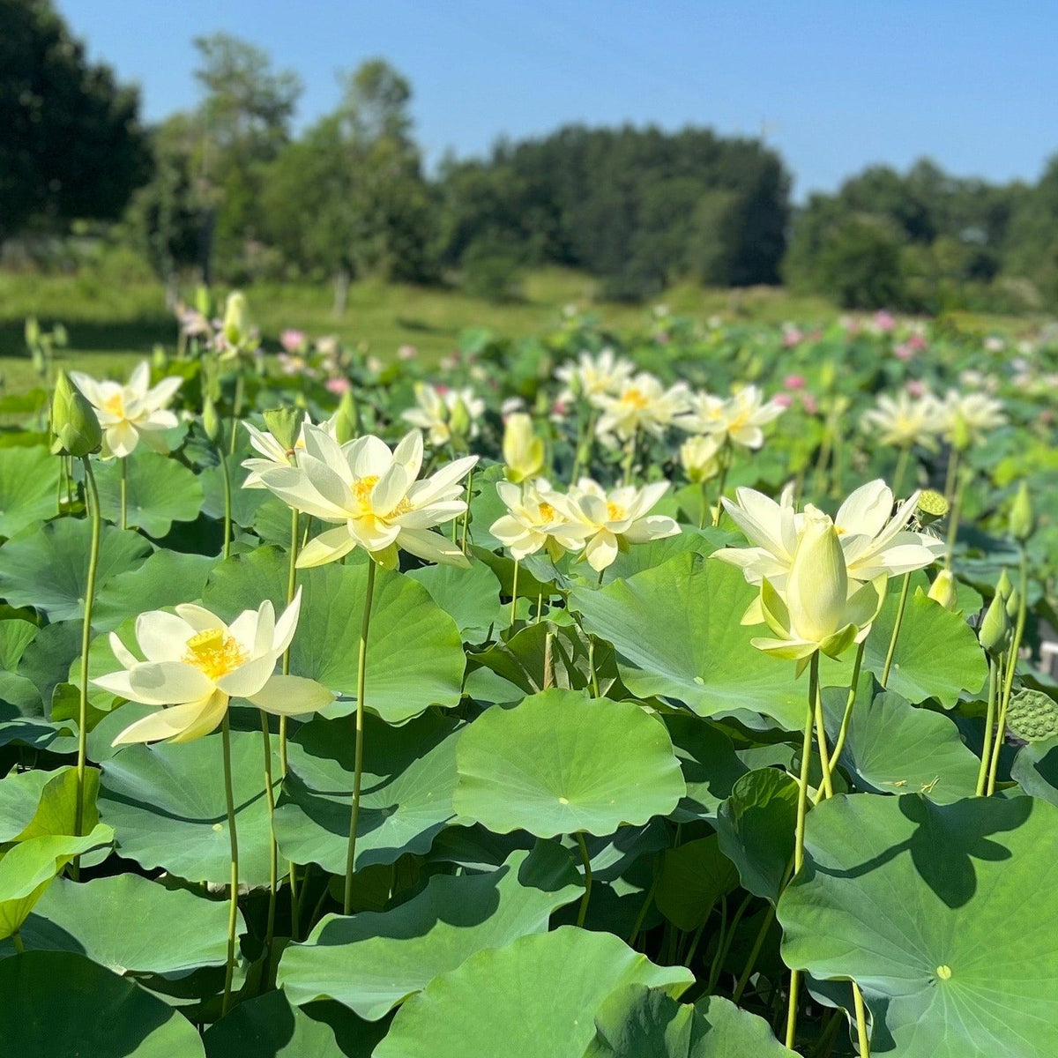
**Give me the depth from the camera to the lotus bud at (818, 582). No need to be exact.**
149 cm

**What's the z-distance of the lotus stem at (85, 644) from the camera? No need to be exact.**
169 cm

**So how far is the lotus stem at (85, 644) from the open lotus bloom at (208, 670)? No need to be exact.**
26 cm

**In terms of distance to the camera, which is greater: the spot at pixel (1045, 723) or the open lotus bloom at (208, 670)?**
the spot at pixel (1045, 723)

